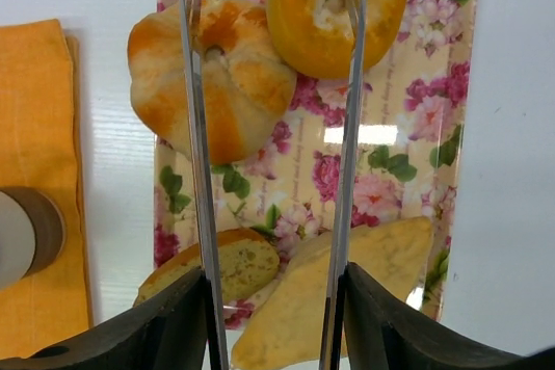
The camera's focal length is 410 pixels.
If the arm on the image's right takes whichever of the two is further right, which does it take, the bread slice at (248, 259) or the metal cup at (10, 228)? Answer in JSON. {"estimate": "the bread slice"}
After mirroring the image top-to-bottom, which would appear higher, the ridged orange bun at (308, 25) or the metal cup at (10, 228)? Answer in JSON. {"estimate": "the metal cup"}
If the metal cup at (10, 228) tows the ridged orange bun at (308, 25) behind it, which way is the pair heading in the image, left or right? Answer in JSON. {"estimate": "left"}
